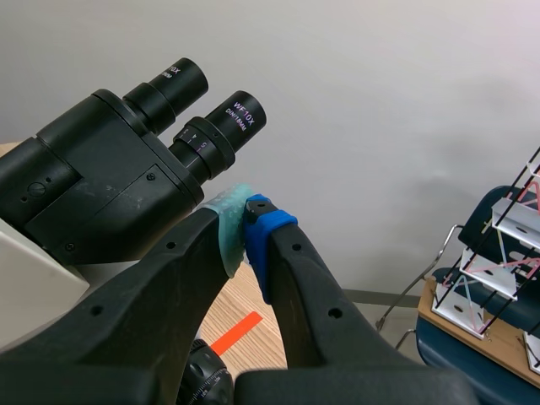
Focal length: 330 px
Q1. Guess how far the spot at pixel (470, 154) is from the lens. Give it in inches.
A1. Roughly 45.5 in from the viewpoint.

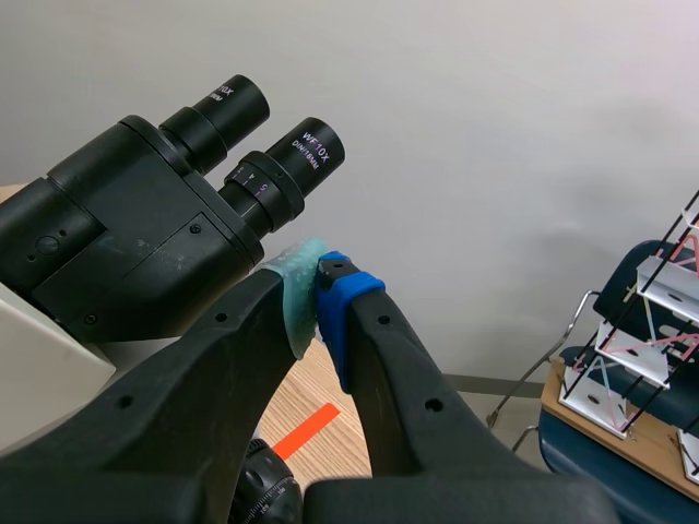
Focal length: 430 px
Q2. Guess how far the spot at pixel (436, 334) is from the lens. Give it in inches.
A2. Roughly 56.6 in from the viewpoint.

